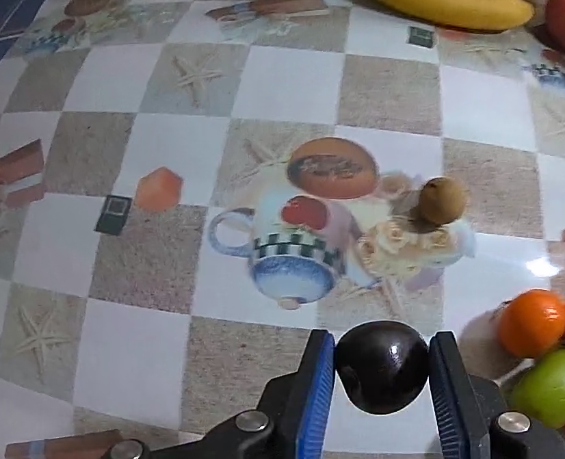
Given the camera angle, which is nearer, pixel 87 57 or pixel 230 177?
pixel 230 177

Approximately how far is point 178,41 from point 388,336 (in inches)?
10.58

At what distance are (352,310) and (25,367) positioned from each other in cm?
20.1

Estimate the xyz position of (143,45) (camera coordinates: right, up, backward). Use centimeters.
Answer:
(-11.3, 13.8, -29.1)

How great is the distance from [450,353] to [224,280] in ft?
0.48

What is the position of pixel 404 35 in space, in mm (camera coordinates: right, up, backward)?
(85, 144, -278)

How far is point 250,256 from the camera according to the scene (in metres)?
0.23

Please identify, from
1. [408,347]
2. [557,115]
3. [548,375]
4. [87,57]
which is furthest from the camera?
[87,57]

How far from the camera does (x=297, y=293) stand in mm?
218

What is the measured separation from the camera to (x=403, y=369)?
110mm

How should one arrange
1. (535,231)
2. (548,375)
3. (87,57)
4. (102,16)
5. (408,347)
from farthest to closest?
1. (102,16)
2. (87,57)
3. (535,231)
4. (548,375)
5. (408,347)

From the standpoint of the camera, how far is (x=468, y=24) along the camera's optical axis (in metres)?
0.27

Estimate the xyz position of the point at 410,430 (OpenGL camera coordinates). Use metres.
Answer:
(0.060, -0.102, -0.187)

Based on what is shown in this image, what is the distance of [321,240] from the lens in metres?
0.23

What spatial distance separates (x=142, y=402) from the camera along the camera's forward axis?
0.20m

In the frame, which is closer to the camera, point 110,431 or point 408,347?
point 408,347

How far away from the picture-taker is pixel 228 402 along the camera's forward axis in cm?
20.0

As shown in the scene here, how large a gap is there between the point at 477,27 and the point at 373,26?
82 mm

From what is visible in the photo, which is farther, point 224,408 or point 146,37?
point 146,37

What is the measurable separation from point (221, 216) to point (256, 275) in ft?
0.13

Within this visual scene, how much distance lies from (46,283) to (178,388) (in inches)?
4.26

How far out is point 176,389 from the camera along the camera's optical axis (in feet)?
0.67

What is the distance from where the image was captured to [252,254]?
22.7 cm
